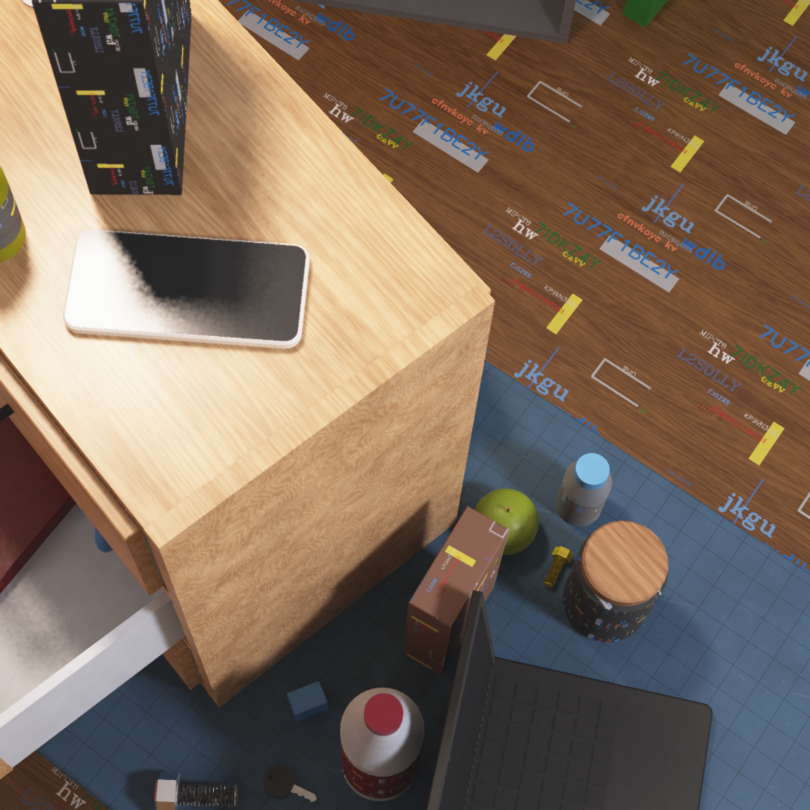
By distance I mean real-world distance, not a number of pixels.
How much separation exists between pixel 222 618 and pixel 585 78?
1721 millimetres

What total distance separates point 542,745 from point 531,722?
22mm

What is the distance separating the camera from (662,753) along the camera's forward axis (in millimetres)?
1344

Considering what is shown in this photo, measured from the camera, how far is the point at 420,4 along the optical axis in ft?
8.806

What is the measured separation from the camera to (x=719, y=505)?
2.345 m

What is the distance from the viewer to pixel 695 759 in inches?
52.86

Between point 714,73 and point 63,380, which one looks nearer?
point 63,380

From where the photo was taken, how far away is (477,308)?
102.2 cm

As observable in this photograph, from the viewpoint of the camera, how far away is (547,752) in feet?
4.401

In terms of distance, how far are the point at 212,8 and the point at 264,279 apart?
0.756 feet

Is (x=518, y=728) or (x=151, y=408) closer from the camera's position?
(x=151, y=408)

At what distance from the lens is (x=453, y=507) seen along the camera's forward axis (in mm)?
1384

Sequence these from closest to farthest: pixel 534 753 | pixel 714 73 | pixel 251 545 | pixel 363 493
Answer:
pixel 251 545
pixel 363 493
pixel 534 753
pixel 714 73

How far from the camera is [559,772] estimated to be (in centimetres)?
133.4

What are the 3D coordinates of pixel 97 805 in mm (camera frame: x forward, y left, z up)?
(2141, 428, -558)

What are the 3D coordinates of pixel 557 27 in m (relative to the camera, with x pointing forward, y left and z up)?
(2.672, -0.266, 0.656)

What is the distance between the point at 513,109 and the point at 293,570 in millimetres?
1590
